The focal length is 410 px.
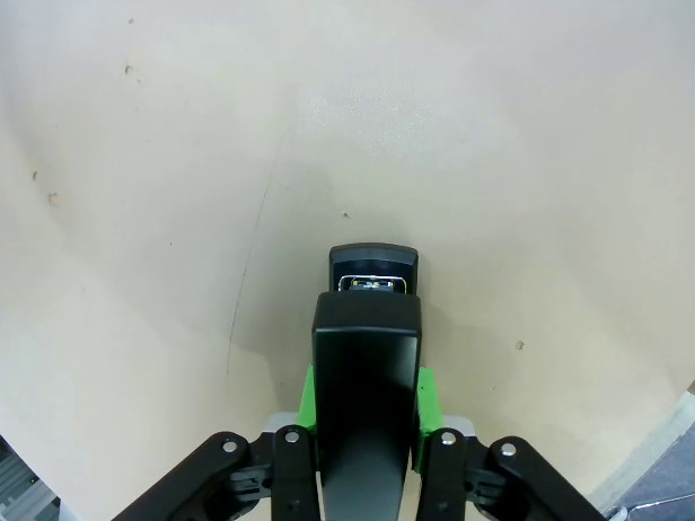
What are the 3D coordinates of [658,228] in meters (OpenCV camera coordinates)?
(0.113, -0.012, 0.119)

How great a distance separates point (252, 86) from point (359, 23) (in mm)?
48

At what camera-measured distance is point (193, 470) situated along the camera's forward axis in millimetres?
87

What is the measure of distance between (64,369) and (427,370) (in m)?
0.222

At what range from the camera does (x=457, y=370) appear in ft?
0.485

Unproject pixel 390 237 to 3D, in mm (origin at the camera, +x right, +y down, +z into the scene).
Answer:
(15, -8, 146)

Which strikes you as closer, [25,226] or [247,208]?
[247,208]

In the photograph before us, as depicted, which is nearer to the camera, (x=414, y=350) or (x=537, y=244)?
(x=414, y=350)

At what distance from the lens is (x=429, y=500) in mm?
78

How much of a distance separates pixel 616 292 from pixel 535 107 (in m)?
0.072

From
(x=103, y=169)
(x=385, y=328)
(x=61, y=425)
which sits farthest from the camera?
(x=61, y=425)

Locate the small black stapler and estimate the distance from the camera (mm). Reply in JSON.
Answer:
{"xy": [367, 350], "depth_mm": 101}

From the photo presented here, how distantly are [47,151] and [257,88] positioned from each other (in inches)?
5.49

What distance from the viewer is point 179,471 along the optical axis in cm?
8.5

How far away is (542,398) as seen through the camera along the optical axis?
140 mm

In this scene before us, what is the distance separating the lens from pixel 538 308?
0.446 feet

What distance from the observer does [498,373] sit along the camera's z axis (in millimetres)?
144

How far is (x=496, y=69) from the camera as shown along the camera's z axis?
125 mm
